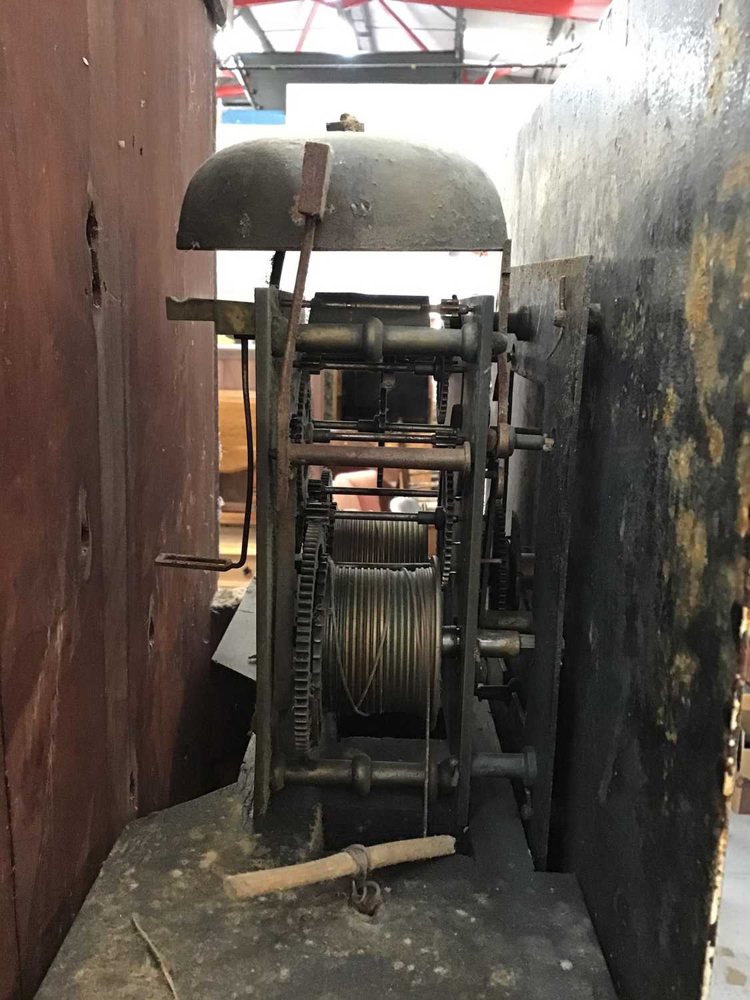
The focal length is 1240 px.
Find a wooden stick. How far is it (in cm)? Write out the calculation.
Pixel: (336, 866)
Opposite edges: (224, 890), (454, 842)
Apparent size = sqrt((454 - 224)**2 + (890 - 842)**2) = 235 px
True size ~ 6.8 cm
Depth = focal length * true size / apparent size = 1240 * 6.8 / 235 = 35.9 cm
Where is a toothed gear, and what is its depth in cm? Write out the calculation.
Pixel: (308, 630)
Opposite edges: (300, 754), (314, 520)
Apparent size = sqrt((314 - 300)**2 + (754 - 520)**2) = 234 px
True size ~ 7.3 cm
Depth = focal length * true size / apparent size = 1240 * 7.3 / 234 = 38.7 cm
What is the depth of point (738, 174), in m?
0.283
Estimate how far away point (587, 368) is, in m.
0.400
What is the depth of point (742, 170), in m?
0.281
